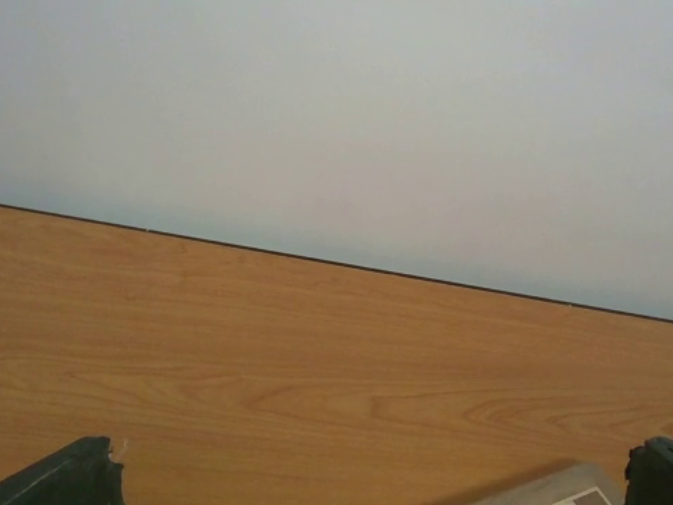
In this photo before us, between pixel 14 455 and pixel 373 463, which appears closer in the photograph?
pixel 14 455

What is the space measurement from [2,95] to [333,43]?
30.2 centimetres

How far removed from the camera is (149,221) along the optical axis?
0.598 m

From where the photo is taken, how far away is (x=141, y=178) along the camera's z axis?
1.862 ft

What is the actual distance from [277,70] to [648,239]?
1.648 feet

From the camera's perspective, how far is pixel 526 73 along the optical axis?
0.531 meters

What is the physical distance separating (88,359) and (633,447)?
506 millimetres

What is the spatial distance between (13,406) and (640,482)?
16.11 inches

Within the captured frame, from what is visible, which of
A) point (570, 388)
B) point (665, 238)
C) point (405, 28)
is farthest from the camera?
point (665, 238)

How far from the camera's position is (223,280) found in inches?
21.56

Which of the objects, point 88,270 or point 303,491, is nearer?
point 303,491

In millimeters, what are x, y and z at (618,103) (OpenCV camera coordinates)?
(295, -156, 557)

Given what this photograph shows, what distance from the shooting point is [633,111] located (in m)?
0.564

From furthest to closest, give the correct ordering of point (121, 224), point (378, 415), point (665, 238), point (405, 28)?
point (665, 238) > point (121, 224) > point (405, 28) > point (378, 415)

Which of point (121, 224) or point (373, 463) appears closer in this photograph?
point (373, 463)

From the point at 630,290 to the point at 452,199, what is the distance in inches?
12.33

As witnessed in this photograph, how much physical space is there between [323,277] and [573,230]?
31.4 centimetres

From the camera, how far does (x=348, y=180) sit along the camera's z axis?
0.588 m

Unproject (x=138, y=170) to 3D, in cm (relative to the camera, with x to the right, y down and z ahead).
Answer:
(-19.9, -8.2, 56.2)

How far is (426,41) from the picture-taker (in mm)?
506

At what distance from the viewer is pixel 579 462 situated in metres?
0.478

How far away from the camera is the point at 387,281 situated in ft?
2.041

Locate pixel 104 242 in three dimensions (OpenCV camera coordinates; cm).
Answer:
(-22.6, -0.9, 54.4)
